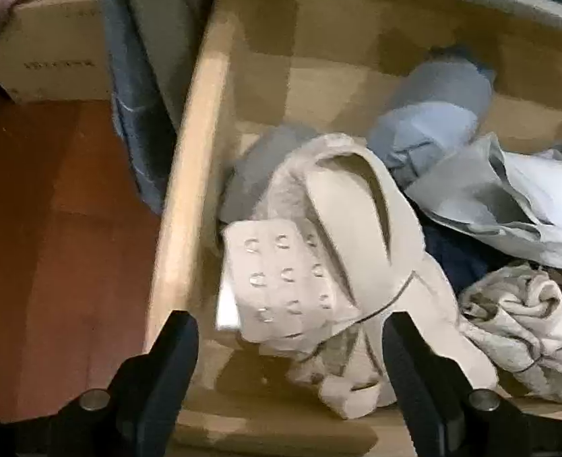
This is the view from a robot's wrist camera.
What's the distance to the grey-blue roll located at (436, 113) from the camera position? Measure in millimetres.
197 mm
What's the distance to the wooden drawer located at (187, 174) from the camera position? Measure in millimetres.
161 mm
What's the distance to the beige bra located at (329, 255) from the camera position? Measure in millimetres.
148 mm
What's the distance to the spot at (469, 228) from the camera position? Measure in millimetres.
184 mm
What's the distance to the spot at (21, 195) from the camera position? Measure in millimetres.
547 mm
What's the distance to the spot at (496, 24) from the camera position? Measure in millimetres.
260 mm
